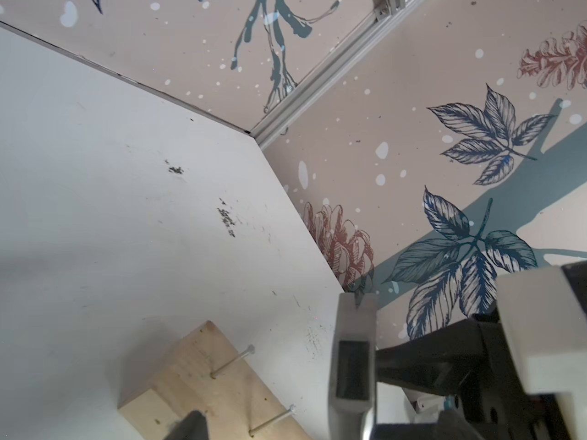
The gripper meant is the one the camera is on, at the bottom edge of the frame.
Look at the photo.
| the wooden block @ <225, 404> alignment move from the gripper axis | left: 0.072m, down: 0.121m |
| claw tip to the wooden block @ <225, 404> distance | 0.172m |
